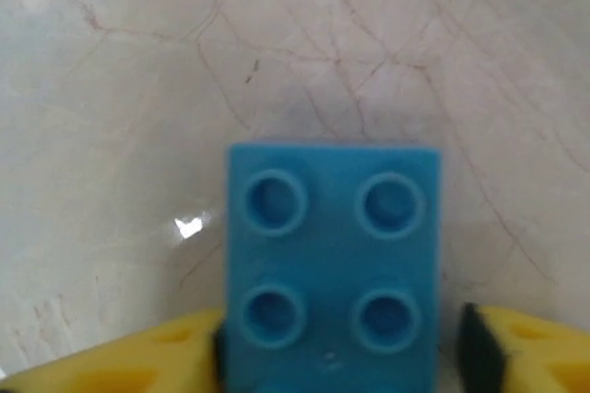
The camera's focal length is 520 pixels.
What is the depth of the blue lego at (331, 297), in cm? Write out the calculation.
Physical size ≈ 3.1 cm
Edges: (228, 297), (437, 299)
Apparent size = √((437 − 228)² + (299 − 297)²) = 209 px
Distance from the camera = focal length × physical size / apparent size = 520 × 3.1 / 209 = 7.7 cm
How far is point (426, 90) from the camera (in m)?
0.093
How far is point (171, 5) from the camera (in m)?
0.094
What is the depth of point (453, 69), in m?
0.092
